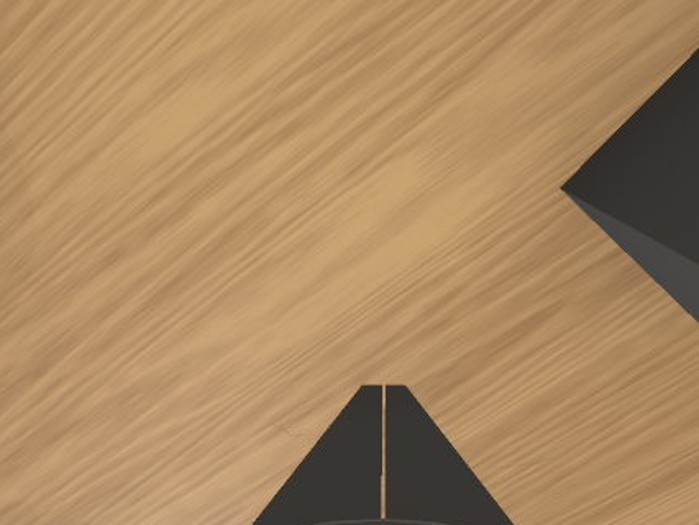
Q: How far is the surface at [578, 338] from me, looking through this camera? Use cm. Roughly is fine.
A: 14 centimetres
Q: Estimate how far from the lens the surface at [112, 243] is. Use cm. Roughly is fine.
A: 13 centimetres
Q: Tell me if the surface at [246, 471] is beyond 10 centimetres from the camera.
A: yes
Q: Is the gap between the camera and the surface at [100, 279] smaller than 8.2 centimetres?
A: no
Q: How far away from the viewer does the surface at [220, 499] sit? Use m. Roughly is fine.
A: 0.16 metres
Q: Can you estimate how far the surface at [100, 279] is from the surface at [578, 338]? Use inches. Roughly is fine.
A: 5 inches
